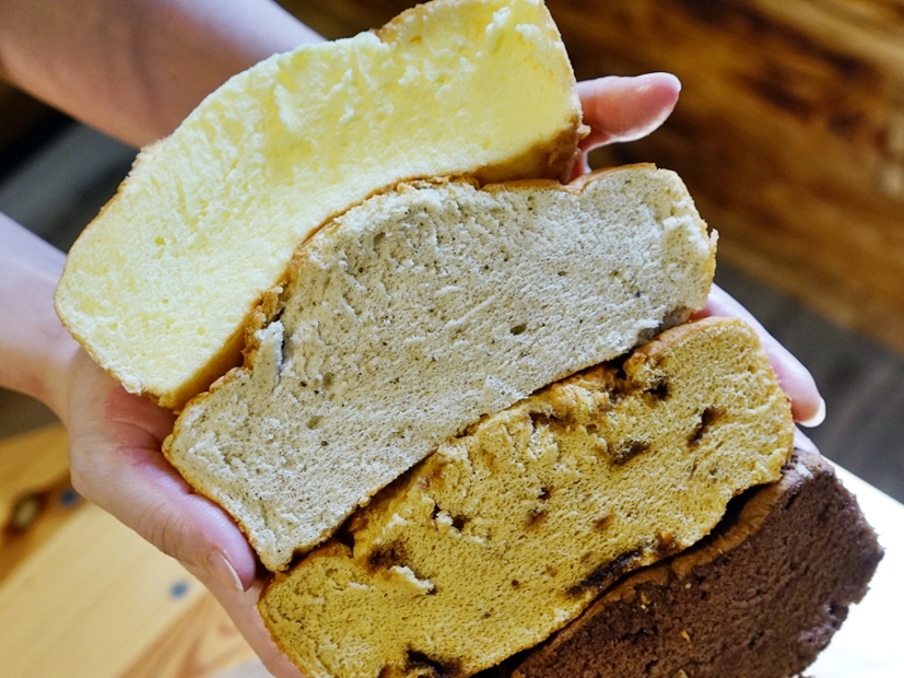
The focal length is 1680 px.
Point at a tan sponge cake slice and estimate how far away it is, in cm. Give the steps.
Position in the image: (433, 335)
Edge pixels: (185, 476), (684, 189)
Span in pixels = √((684 - 185)² + (476 - 189)²) = 576 px
Physical span ≈ 15.6 cm
Distance from the camera = focal length · physical span / span in pixels = 1680 · 15.6 / 576 = 45.5 cm
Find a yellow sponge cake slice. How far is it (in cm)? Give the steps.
Position in the image: (535, 515)
Edge pixels: (295, 662), (771, 374)
Span in pixels = √((771 - 295)² + (662 - 374)²) = 556 px
Physical span ≈ 15.9 cm
Distance from the camera = focal length · physical span / span in pixels = 1680 · 15.9 / 556 = 48.0 cm
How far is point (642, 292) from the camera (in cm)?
47.3
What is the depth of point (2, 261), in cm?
56.2
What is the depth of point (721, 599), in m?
0.510
